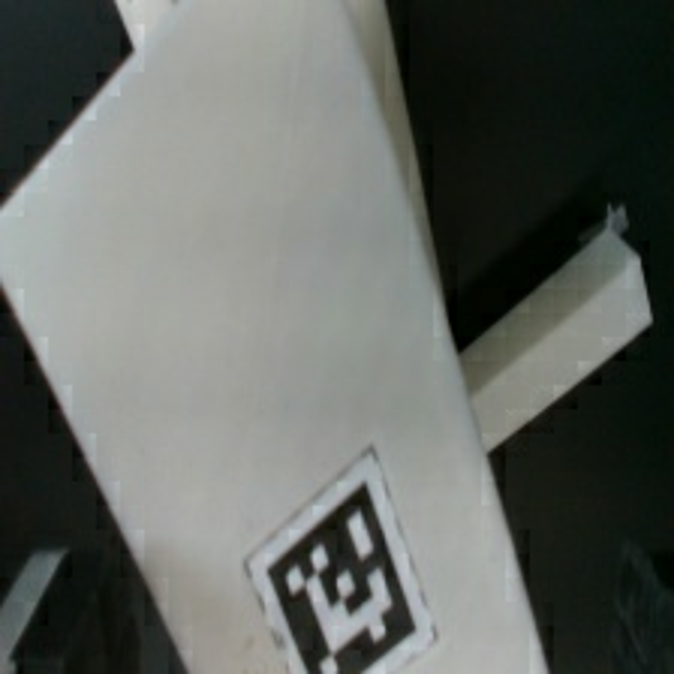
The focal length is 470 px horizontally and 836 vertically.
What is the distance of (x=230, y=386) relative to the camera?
0.248 ft

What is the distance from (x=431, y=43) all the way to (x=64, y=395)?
0.646 feet

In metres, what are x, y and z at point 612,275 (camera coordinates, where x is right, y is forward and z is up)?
(0.127, 0.223, 0.015)

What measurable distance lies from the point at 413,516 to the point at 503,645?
2.3 cm

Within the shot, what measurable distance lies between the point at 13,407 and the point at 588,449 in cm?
33.4

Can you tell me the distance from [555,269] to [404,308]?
0.207 metres

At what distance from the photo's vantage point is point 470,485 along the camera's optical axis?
0.259 feet

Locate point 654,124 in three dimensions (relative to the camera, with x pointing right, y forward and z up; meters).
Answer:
(0.155, 0.235, 0.058)

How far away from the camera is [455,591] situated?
83 millimetres

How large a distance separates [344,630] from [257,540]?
0.060ft

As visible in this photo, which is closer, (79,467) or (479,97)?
(479,97)

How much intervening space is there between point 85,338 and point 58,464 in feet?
0.827

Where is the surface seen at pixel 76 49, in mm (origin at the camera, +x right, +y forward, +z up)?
(-132, 237, 79)

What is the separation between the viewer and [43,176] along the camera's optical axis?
0.227ft

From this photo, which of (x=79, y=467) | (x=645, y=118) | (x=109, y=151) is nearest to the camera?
(x=109, y=151)

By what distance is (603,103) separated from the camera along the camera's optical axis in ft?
0.768

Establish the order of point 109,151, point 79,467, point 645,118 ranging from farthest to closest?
point 79,467
point 645,118
point 109,151

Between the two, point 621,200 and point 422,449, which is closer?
point 422,449

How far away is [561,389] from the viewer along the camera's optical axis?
0.763 feet

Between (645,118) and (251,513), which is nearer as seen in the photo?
(251,513)

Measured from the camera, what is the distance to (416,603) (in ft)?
0.275

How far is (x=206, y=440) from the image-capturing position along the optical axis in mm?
77

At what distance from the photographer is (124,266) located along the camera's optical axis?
0.072 metres
